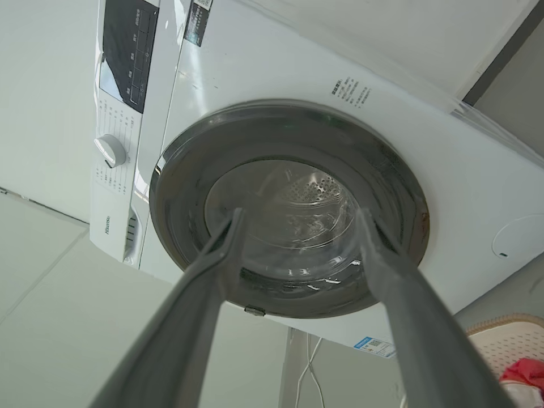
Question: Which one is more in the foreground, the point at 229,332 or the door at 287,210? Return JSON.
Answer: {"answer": "door at 287,210"}

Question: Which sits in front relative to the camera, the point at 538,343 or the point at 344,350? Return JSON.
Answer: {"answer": "point at 538,343"}

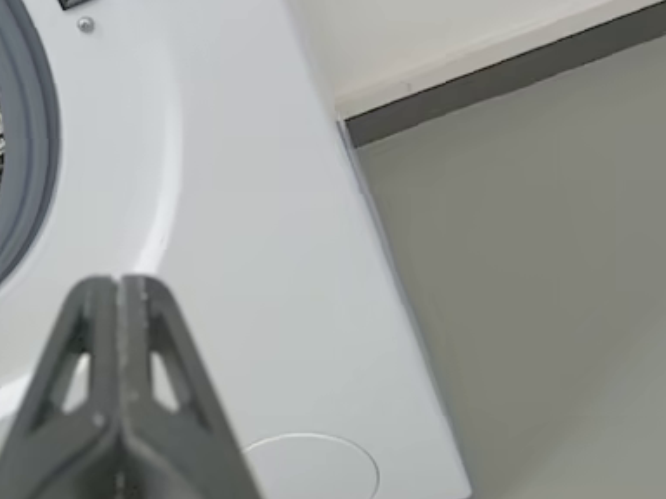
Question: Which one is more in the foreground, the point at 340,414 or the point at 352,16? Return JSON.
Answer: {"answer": "point at 340,414"}

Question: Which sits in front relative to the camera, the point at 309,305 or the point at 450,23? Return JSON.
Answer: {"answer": "point at 309,305"}

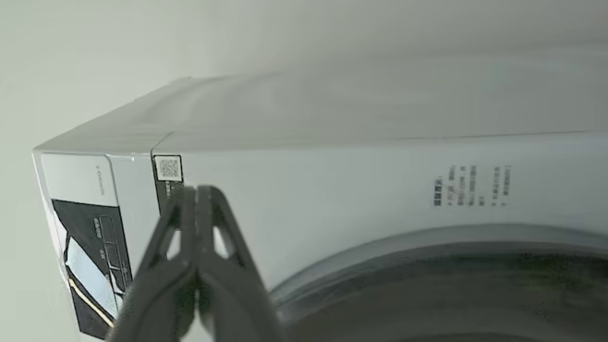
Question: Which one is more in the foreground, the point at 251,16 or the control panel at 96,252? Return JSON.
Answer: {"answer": "control panel at 96,252"}

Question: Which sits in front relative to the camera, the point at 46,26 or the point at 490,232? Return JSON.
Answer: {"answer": "point at 490,232"}

